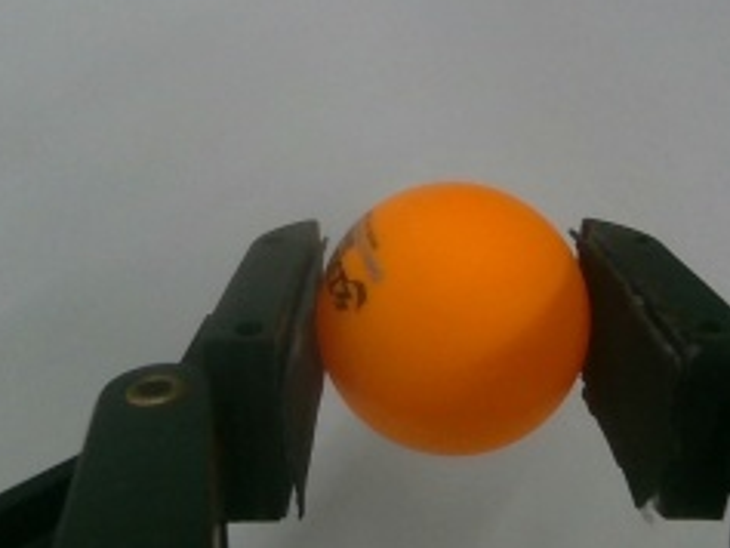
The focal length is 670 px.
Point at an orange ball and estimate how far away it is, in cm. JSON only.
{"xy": [451, 300], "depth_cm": 7.2}
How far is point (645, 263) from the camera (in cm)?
8.4
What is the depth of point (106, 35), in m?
0.204
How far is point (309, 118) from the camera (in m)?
0.205
